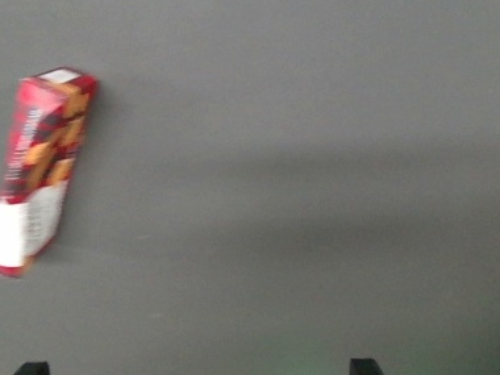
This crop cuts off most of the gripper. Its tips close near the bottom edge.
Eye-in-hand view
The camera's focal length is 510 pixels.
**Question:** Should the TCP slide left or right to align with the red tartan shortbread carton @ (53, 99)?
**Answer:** left

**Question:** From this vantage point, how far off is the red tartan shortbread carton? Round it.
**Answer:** 46cm

